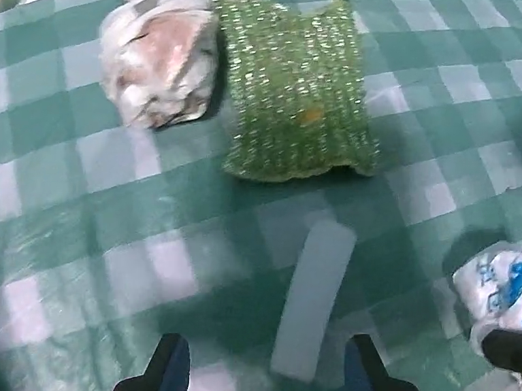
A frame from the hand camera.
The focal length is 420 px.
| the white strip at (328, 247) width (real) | 2 centimeters. |
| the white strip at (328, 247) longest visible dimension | 7 centimeters. |
